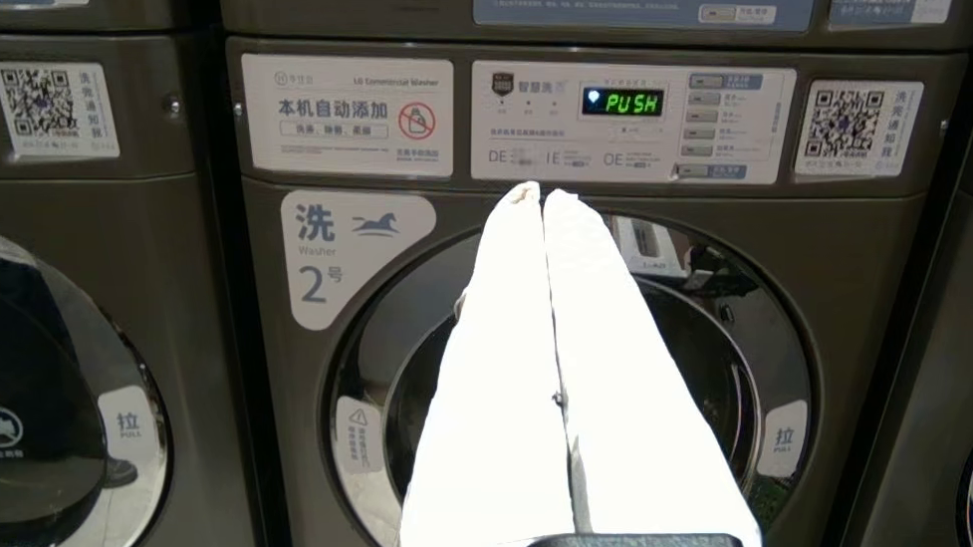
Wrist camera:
Sliding the dryer drum over to the QR-code sticker would move it in the image in this vertical direction: up.
In this picture, the QR-code sticker is positioned, with respect to the dryer drum, to the left.
